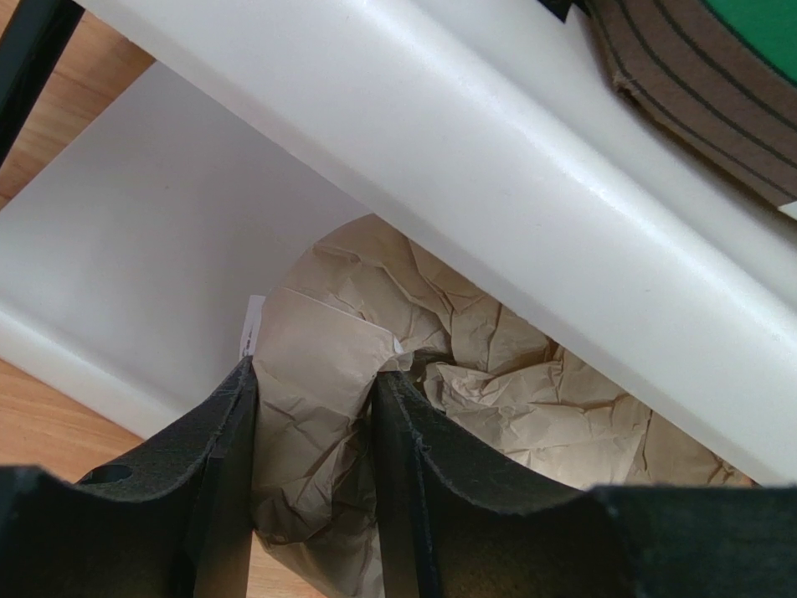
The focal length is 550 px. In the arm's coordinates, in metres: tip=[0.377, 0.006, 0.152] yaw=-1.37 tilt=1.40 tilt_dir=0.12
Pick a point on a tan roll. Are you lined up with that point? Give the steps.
Tan roll: at (482, 378)
Going straight down, the gripper lands at: (318, 375)
Error right in the picture ≈ 0.026 m
Error up in the picture ≈ -0.008 m
Picture right, in the arm's axes = (cos(yaw), sin(yaw)) = (cos(-1.37), sin(-1.37)) = (0.199, -0.980)
Picture up, in the arm's axes = (-sin(yaw), cos(yaw)) = (0.980, 0.199)
Move = error right * picture right + error up * picture up = 0.026 * (0.199, -0.980) + (-0.008) * (0.980, 0.199) = (-0.003, -0.027) m
Target = tip + move = (0.377, 0.006) + (-0.003, -0.027) = (0.374, -0.021) m
Length of the move = sqrt((-0.003)^2 + (-0.027)^2) = 0.027 m
Lined up (within 0.02 m)? 0.027 >= 0.02, so no
